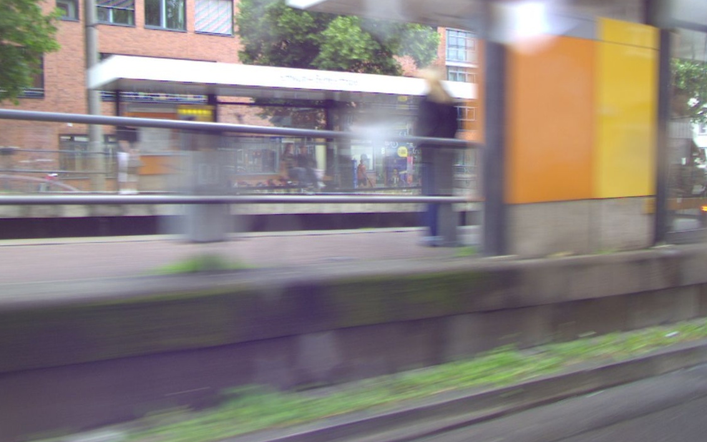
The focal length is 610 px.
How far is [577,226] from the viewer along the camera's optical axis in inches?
229

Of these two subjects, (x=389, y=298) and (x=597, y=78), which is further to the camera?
(x=597, y=78)

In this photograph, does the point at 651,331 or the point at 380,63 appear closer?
the point at 651,331

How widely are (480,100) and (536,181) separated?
86 centimetres

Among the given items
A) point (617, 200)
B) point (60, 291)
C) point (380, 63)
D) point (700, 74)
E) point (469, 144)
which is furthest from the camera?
point (700, 74)

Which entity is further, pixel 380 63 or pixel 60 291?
pixel 380 63

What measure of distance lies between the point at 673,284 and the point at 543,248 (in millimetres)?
1934

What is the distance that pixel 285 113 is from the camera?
77.7 feet

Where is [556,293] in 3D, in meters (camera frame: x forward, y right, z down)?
(5.46, 1.65, 0.57)

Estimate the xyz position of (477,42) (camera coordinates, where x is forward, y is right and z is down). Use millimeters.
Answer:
(5007, 965, -1360)

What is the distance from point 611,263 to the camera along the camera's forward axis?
590 cm

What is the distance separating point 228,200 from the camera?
378cm

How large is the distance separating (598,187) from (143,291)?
4297mm

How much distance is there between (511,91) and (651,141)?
6.64 ft

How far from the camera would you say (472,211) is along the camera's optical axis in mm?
5306

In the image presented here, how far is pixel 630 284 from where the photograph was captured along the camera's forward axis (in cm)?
614

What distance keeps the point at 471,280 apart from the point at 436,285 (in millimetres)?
345

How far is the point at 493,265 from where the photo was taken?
202 inches

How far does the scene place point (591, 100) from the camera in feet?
19.1

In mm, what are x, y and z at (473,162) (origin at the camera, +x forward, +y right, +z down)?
(5206, 961, -464)

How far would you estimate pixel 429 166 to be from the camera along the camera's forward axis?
5.63m

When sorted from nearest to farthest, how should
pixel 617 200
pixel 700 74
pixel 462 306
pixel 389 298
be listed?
pixel 389 298 < pixel 462 306 < pixel 617 200 < pixel 700 74

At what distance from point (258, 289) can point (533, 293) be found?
2516mm
